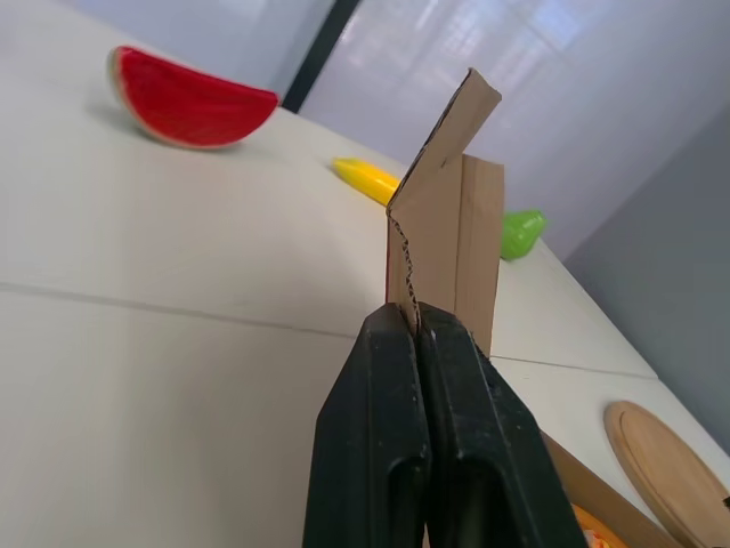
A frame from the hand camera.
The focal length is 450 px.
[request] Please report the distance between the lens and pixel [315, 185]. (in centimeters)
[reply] 49.3
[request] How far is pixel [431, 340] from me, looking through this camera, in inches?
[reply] 2.9
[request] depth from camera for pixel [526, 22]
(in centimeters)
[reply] 81.0
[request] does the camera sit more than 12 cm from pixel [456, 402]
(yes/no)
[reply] No.
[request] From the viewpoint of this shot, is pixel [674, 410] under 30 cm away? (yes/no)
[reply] No.
